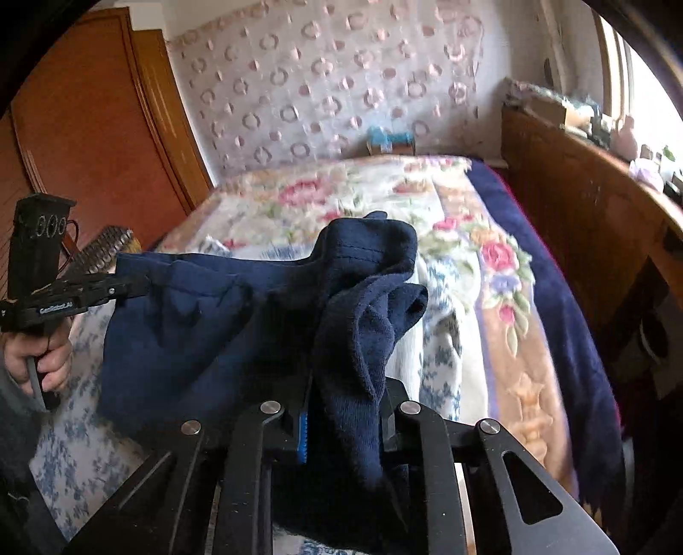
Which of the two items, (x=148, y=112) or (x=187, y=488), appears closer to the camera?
(x=187, y=488)

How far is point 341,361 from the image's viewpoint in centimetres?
9.5

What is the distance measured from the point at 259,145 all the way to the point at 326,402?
213.2cm

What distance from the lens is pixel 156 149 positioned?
90.0 centimetres

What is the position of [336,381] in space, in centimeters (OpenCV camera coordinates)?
(-0.1, 3.2, 9.1)

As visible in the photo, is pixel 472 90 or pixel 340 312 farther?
pixel 472 90

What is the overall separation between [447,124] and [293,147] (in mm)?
1128

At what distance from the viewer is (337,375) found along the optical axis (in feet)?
0.304

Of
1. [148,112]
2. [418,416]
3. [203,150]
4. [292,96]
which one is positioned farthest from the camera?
[203,150]

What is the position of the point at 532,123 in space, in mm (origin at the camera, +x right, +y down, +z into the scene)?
(1104, -968, 980)

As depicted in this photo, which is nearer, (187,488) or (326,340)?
(187,488)

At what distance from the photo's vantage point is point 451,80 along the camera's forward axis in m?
1.201

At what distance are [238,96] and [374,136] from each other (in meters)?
1.053

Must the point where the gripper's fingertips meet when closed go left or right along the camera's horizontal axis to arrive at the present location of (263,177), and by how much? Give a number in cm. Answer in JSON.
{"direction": "left", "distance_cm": 40.6}

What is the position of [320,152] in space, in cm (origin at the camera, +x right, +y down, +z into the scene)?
(-14.0, -103.1, 176.1)

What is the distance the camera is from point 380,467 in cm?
6.9

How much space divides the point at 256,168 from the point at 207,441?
2.206 m

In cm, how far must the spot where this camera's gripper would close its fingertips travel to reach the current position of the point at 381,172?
110.5

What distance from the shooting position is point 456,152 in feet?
5.148

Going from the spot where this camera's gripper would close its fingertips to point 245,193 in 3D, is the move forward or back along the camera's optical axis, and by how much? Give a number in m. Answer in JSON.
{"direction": "forward", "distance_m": 1.059}

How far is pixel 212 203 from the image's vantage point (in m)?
1.181

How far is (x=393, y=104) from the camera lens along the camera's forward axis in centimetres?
143.4

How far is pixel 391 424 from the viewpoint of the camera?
2.91 inches

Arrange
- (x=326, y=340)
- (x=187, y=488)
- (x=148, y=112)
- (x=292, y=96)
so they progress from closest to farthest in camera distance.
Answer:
(x=187, y=488), (x=326, y=340), (x=148, y=112), (x=292, y=96)

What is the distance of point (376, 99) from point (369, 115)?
0.133 metres

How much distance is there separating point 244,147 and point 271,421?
2.195m

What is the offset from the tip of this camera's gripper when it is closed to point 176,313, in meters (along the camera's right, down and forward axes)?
(-0.124, -0.021, 0.045)
